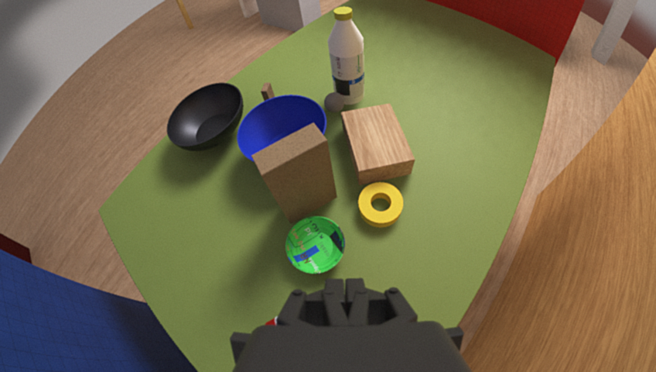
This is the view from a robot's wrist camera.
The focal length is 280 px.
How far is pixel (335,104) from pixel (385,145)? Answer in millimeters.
140
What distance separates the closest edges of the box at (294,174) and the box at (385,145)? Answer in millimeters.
41
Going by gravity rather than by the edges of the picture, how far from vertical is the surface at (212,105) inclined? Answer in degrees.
45
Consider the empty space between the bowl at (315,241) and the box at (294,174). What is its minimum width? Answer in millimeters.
14
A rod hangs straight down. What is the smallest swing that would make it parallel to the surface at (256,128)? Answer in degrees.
29
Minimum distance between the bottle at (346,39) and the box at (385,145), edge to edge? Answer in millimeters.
58
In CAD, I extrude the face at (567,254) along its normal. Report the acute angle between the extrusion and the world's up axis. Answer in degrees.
90
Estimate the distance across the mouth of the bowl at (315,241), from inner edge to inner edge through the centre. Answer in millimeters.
83
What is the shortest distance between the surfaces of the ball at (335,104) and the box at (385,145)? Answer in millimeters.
33
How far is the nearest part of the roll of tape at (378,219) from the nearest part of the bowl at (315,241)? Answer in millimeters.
41
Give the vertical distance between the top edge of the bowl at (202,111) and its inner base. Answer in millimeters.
57
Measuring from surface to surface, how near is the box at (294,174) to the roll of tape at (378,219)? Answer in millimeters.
37
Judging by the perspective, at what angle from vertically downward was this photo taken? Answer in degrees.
30
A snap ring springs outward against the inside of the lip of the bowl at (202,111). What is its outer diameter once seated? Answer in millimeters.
166
